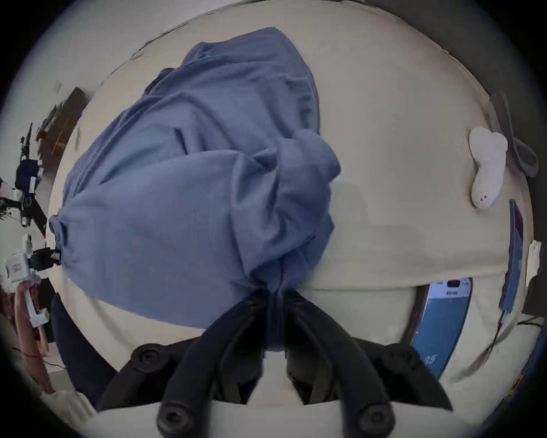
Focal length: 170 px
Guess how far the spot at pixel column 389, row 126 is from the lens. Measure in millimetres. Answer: Its depth is about 114 mm.
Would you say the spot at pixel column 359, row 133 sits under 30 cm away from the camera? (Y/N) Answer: Y
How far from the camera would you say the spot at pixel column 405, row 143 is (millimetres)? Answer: It's 110 mm away.
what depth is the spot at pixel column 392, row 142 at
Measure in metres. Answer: Roughly 0.113 m.
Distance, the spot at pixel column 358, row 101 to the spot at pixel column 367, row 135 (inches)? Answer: Somewhere around 1.8 in.
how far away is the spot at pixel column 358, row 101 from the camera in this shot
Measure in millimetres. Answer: The depth is 125 mm.
